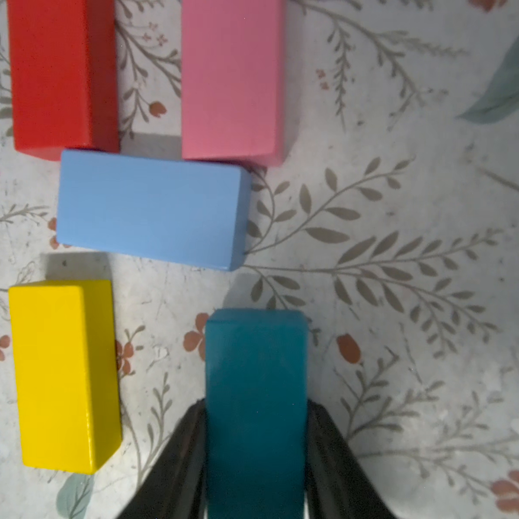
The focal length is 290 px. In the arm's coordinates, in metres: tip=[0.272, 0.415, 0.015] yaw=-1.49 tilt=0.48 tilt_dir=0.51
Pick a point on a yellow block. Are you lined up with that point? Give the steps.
Yellow block: at (64, 375)
Going straight down, the gripper lands at: (261, 420)
Error right in the image ~ -0.065 m
Error up in the image ~ 0.012 m
Image right, in the arm's axes = (cos(yaw), sin(yaw)) = (cos(-1.49), sin(-1.49)) = (0.081, -0.997)
Image up, in the arm's axes = (-sin(yaw), cos(yaw)) = (0.997, 0.081)
Move = error right * image right + error up * image up = -0.065 * (0.081, -0.997) + 0.012 * (0.997, 0.081) = (0.007, 0.066) m
Goal = tip + move = (0.272, 0.415) + (0.007, 0.066) = (0.279, 0.481) m
Length of the move = sqrt(0.007**2 + 0.066**2) = 0.066 m
Lined up (within 0.02 m)? 0.066 >= 0.02, so no
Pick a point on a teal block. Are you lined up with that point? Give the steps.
Teal block: at (254, 356)
Going straight down, the gripper lands at: (261, 420)
Error right in the image ~ 0.000 m
Error up in the image ~ 0.025 m
Image right, in the arm's axes = (cos(yaw), sin(yaw)) = (cos(-1.49), sin(-1.49)) = (0.081, -0.997)
Image up, in the arm's axes = (-sin(yaw), cos(yaw)) = (0.997, 0.081)
Move = error right * image right + error up * image up = 0.000 * (0.081, -0.997) + 0.025 * (0.997, 0.081) = (0.025, 0.002) m
Goal = tip + move = (0.272, 0.415) + (0.025, 0.002) = (0.297, 0.417) m
Length of the move = sqrt(0.025**2 + 0.002**2) = 0.025 m
Lined up (within 0.02 m)? 0.025 >= 0.02, so no
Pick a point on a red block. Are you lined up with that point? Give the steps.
Red block: at (59, 76)
Going straight down, the gripper lands at: (261, 420)
Error right in the image ~ -0.063 m
Error up in the image ~ 0.102 m
Image right, in the arm's axes = (cos(yaw), sin(yaw)) = (cos(-1.49), sin(-1.49)) = (0.081, -0.997)
Image up, in the arm's axes = (-sin(yaw), cos(yaw)) = (0.997, 0.081)
Move = error right * image right + error up * image up = -0.063 * (0.081, -0.997) + 0.102 * (0.997, 0.081) = (0.097, 0.071) m
Goal = tip + move = (0.272, 0.415) + (0.097, 0.071) = (0.369, 0.486) m
Length of the move = sqrt(0.097**2 + 0.071**2) = 0.120 m
Lined up (within 0.02 m)? 0.120 >= 0.02, so no
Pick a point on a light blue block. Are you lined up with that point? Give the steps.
Light blue block: at (148, 209)
Going straight down, the gripper lands at: (261, 420)
Error right in the image ~ -0.033 m
Error up in the image ~ 0.064 m
Image right, in the arm's axes = (cos(yaw), sin(yaw)) = (cos(-1.49), sin(-1.49)) = (0.081, -0.997)
Image up, in the arm's axes = (-sin(yaw), cos(yaw)) = (0.997, 0.081)
Move = error right * image right + error up * image up = -0.033 * (0.081, -0.997) + 0.064 * (0.997, 0.081) = (0.061, 0.038) m
Goal = tip + move = (0.272, 0.415) + (0.061, 0.038) = (0.333, 0.453) m
Length of the move = sqrt(0.061**2 + 0.038**2) = 0.072 m
Lined up (within 0.02 m)? 0.072 >= 0.02, so no
